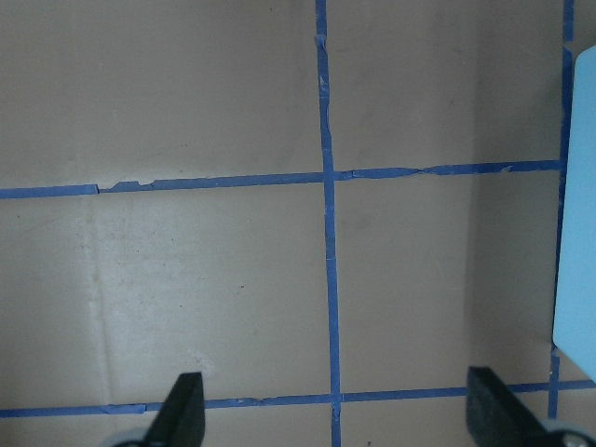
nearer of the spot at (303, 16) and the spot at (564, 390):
spot at (303, 16)
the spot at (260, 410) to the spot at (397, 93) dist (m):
0.362
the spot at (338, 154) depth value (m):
0.431
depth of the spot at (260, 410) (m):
0.473
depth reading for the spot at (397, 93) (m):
0.422
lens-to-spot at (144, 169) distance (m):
0.432
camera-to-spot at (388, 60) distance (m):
0.417
